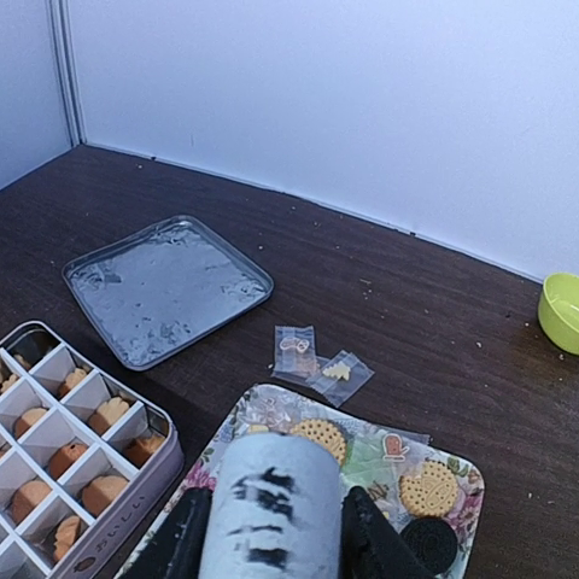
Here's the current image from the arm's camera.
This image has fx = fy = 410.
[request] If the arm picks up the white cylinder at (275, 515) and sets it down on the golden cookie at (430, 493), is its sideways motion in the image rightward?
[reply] yes
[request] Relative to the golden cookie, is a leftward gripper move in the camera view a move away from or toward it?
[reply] away from
